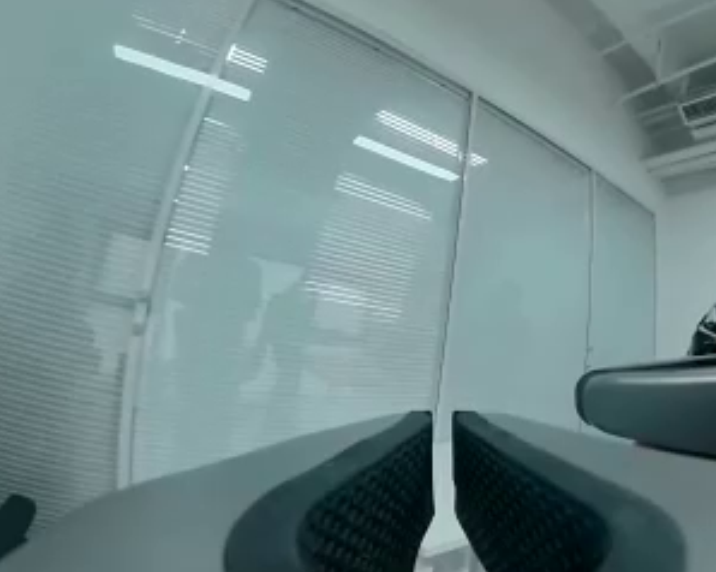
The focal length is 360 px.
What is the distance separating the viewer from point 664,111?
226.4 cm

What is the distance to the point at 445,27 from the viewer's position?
151.6cm

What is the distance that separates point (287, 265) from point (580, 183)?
1.893 metres

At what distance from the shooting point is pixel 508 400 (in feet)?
5.401

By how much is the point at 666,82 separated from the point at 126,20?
3378mm

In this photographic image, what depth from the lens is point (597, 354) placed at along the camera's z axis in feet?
6.541

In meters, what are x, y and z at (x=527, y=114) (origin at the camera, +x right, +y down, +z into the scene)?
(0.943, -0.977, 1.757)

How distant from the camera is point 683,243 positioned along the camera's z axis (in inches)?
91.35

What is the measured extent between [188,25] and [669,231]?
3.649m

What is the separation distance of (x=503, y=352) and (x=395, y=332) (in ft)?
1.989

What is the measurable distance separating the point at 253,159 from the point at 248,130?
0.340 ft

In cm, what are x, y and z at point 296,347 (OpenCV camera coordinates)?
(-20.8, 20.7, 124.6)

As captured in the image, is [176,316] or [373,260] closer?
[176,316]

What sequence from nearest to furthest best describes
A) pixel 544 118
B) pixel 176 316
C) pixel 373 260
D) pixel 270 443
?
pixel 176 316 < pixel 270 443 < pixel 373 260 < pixel 544 118

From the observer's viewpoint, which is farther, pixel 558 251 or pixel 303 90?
pixel 558 251

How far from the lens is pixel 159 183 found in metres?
1.055

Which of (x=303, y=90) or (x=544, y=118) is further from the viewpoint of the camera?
(x=544, y=118)

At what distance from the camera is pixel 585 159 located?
199.0 cm

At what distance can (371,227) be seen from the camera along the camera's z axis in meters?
1.362

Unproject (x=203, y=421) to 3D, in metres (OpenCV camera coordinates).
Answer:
(-0.490, 0.427, 1.118)

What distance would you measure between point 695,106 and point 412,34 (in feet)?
7.831

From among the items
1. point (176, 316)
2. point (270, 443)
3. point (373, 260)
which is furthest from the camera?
point (373, 260)

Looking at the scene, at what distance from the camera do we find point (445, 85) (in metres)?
1.520
